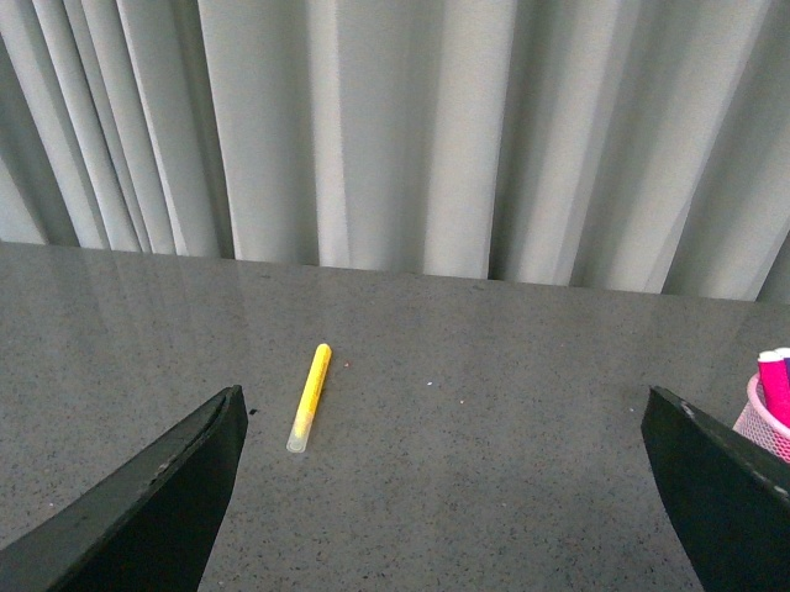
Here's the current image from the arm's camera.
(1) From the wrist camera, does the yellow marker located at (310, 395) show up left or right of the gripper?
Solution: Left
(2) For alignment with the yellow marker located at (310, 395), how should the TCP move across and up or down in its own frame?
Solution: 84 millimeters to the left, then 223 millimeters down
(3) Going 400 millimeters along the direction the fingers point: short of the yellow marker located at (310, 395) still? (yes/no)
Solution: No
